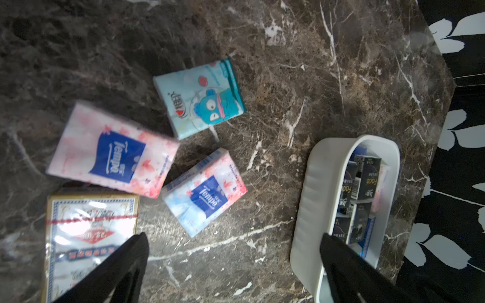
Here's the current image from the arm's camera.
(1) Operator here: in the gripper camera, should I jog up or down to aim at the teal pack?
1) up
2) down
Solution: 1
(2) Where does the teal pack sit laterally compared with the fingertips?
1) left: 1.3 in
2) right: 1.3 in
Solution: 1
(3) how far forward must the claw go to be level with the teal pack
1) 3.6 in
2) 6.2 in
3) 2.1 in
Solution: 1
